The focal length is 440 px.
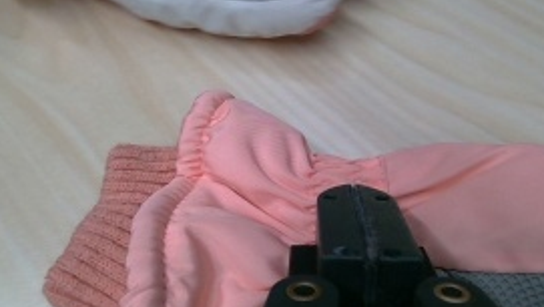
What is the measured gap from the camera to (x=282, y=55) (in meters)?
0.20

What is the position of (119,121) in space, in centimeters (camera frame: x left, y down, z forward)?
(6.4, -1.3, 19.2)

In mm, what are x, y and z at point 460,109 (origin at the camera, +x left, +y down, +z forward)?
(-74, -17, 168)

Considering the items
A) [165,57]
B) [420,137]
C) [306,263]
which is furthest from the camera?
[165,57]

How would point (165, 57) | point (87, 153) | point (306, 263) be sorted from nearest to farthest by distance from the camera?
1. point (306, 263)
2. point (87, 153)
3. point (165, 57)

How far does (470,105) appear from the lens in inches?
6.61

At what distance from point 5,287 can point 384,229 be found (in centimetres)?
14.3

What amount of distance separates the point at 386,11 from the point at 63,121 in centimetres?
15.2

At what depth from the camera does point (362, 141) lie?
16.7 cm

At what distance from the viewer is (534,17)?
0.19m

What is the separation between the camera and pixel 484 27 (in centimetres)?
18.8

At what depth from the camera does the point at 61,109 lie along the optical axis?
0.660ft

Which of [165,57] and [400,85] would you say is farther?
[165,57]

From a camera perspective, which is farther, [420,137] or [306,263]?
[420,137]

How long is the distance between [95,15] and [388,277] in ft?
0.69

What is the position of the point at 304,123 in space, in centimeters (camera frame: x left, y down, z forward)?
(-1.3, -1.2, 17.6)

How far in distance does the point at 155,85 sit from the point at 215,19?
3.9 centimetres

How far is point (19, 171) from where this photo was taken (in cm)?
18.6

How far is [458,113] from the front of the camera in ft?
0.55

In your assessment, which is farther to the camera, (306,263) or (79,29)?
(79,29)

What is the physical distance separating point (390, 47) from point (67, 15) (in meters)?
0.16

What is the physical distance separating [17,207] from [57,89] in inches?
2.32

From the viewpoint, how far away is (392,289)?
73 millimetres
